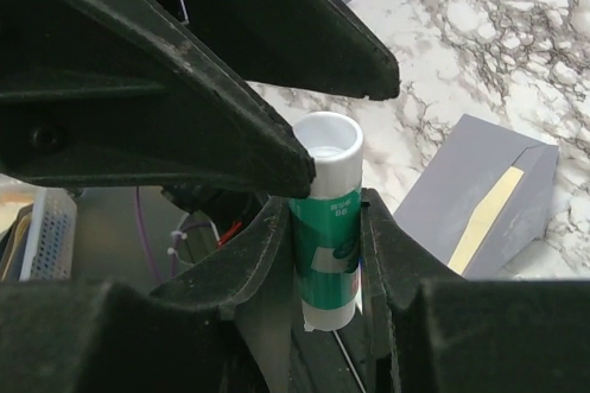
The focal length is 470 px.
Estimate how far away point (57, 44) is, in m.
0.104
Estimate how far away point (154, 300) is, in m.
0.041
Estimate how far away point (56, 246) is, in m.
0.680
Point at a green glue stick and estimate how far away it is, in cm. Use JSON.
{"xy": [325, 217], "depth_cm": 11.8}
